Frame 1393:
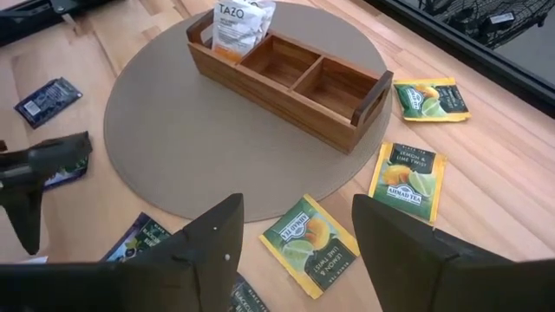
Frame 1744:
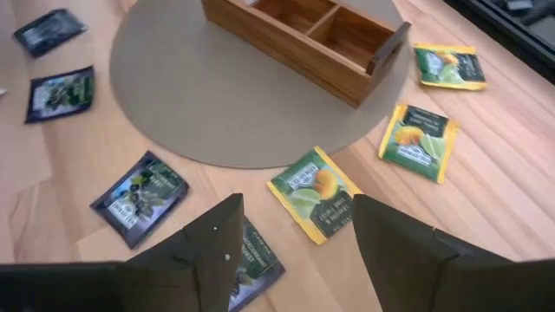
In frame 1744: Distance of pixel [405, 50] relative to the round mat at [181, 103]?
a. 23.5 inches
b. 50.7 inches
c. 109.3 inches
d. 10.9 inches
d
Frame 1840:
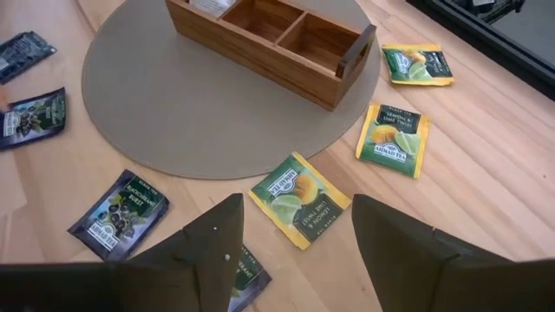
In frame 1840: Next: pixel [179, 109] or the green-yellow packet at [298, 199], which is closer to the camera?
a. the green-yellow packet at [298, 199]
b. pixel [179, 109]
a
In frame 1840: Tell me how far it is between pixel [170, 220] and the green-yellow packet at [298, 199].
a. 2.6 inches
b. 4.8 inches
b
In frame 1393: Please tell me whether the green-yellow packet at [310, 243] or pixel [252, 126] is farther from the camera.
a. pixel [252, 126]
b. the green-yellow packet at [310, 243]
a
